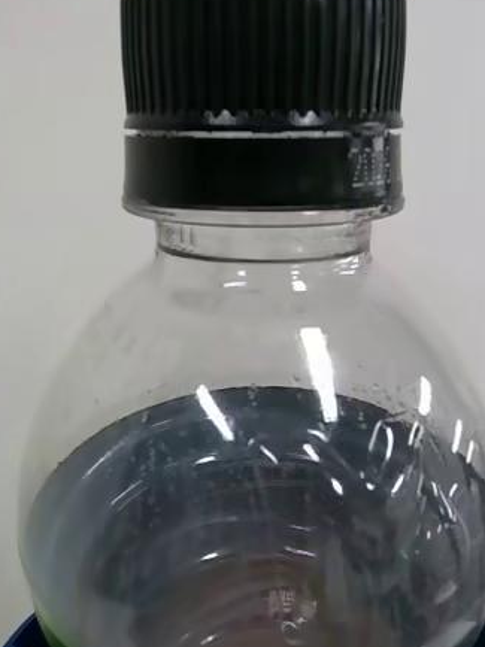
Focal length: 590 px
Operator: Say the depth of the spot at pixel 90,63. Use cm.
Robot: 26.5 centimetres
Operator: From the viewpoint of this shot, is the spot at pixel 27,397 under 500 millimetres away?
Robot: yes
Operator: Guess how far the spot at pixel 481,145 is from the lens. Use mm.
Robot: 302 millimetres
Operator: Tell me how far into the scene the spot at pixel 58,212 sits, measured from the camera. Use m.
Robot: 0.256 metres
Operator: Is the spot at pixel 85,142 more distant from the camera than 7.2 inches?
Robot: yes
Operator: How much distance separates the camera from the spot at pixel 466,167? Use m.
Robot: 0.300 metres
